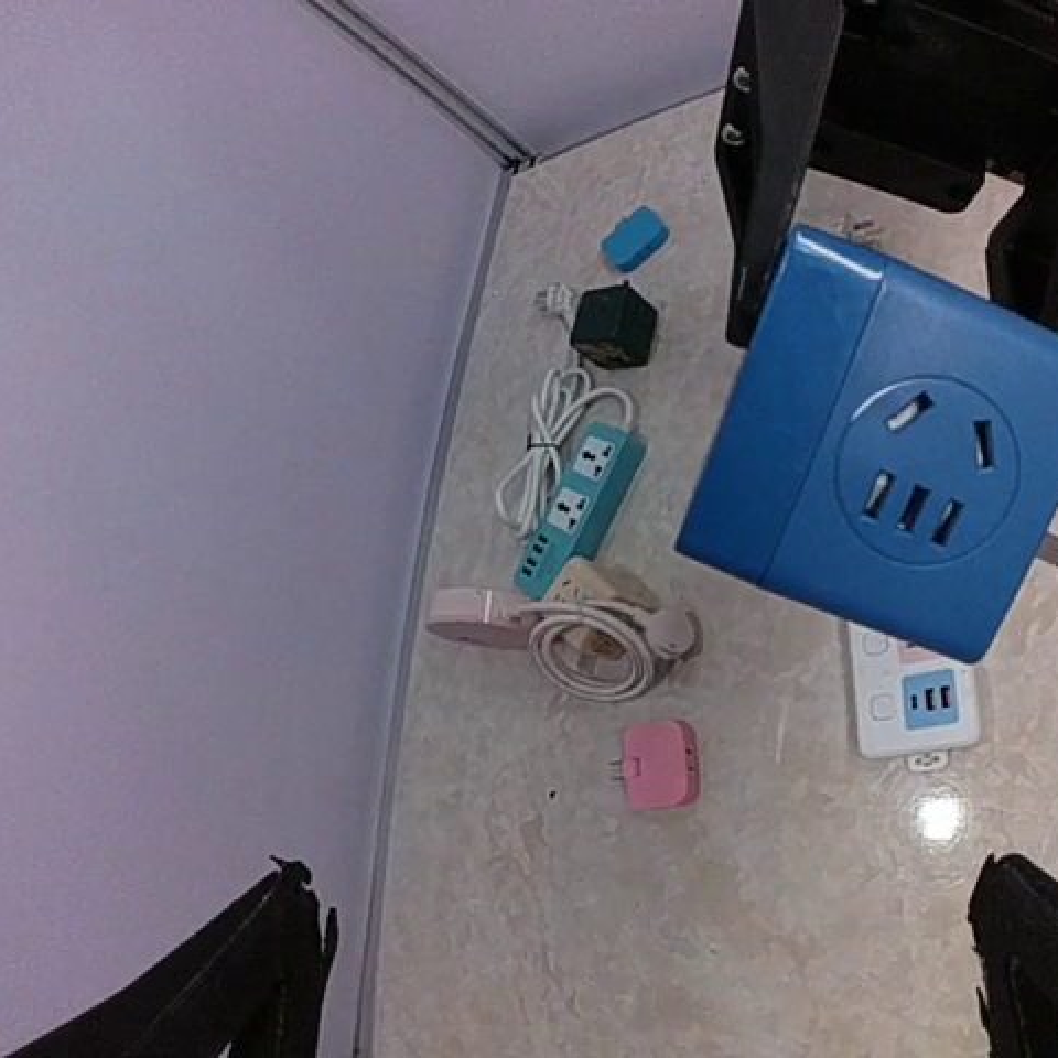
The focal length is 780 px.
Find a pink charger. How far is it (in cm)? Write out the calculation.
Position in the image: (660, 754)
Edges: (661, 721), (661, 807)
Apparent size = 807 - 721 = 86 px
Physical size ≈ 6.4 cm
Depth = focal length * physical size / apparent size = 780 * 6.4 / 86 = 58.0 cm
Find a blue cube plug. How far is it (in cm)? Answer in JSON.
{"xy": [909, 424], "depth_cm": 11.7}
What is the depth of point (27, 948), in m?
0.43
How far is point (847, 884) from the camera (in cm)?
46.6
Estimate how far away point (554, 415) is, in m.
0.74
